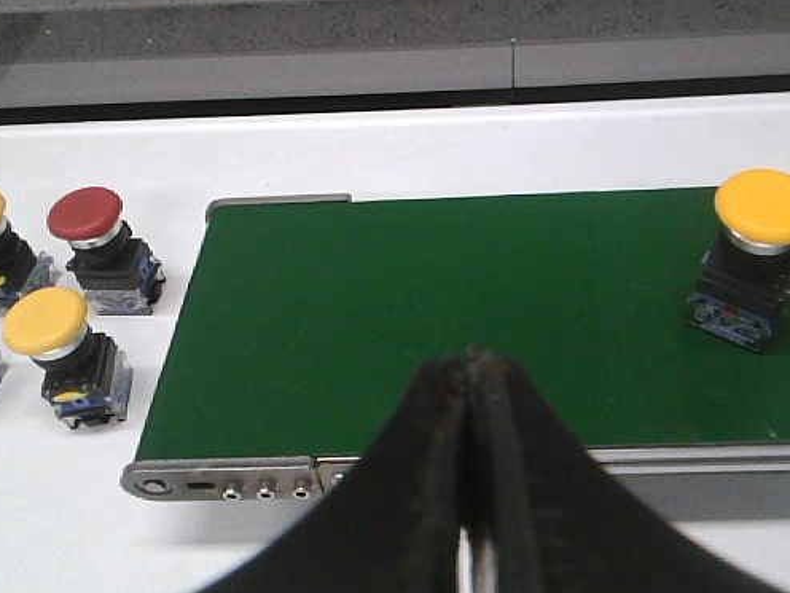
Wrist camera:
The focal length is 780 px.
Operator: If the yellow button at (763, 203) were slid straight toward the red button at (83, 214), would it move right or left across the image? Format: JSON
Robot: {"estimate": "left"}
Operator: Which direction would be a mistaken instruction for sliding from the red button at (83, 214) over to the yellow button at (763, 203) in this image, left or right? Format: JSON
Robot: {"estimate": "left"}
